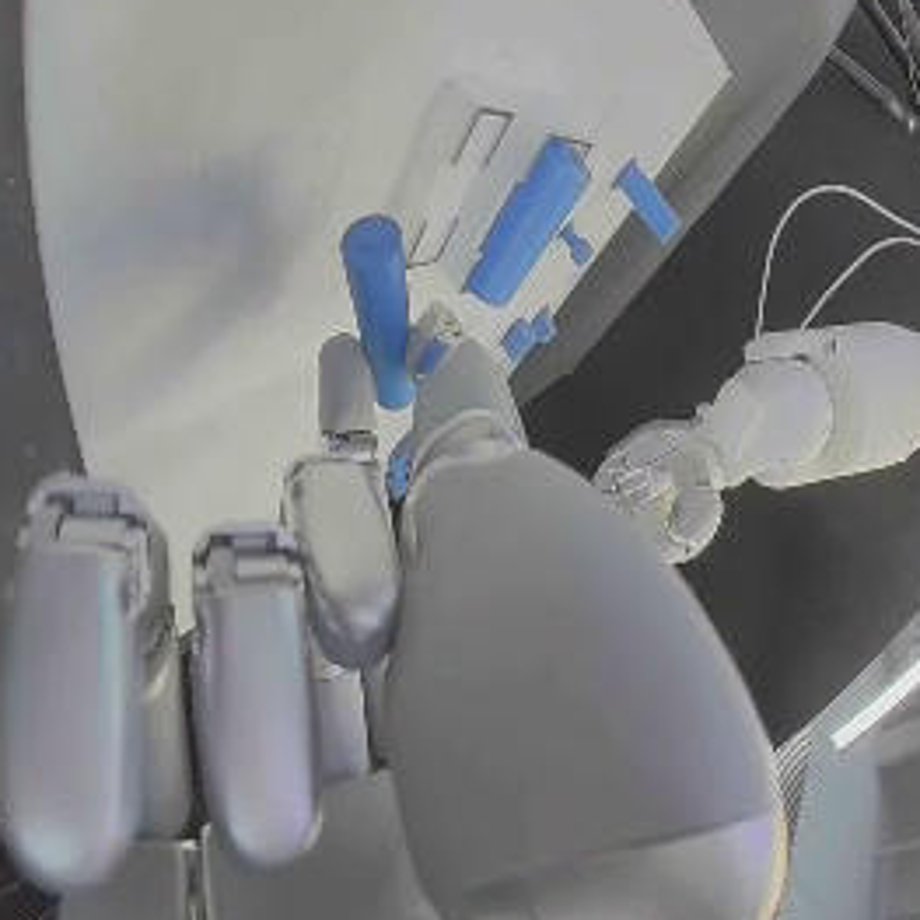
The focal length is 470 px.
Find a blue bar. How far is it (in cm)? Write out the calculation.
Position in the image: (547, 197)
Opposite edges: (476, 296), (576, 152)
Size in pixels = √((576 − 476)² + (296 − 152)²) = 175 px
Actual size ≈ 6.2 cm
Depth = focal length × actual size ÷ size in pixels = 470 × 6.2 ÷ 175 = 16.7 cm
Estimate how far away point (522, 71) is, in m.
0.14
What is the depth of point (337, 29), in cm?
8.8
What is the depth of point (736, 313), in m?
0.68
